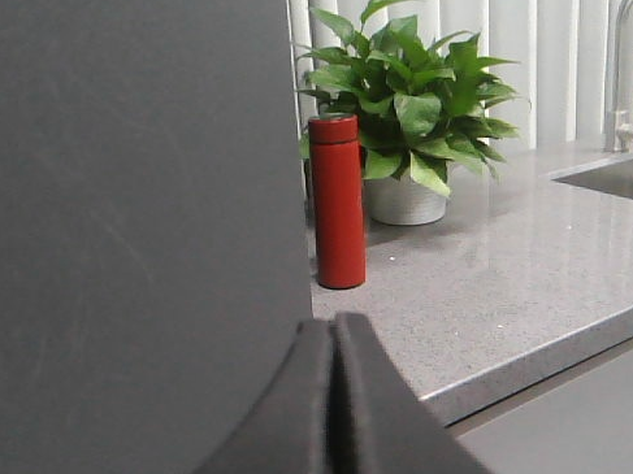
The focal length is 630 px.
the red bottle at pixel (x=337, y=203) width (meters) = 0.061
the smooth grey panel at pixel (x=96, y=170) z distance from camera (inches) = 10.6
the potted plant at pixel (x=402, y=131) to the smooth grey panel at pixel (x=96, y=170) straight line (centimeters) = 66.3
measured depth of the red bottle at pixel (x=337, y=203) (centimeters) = 79.3
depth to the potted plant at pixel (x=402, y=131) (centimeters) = 89.9
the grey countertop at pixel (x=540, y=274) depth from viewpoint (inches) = 32.6
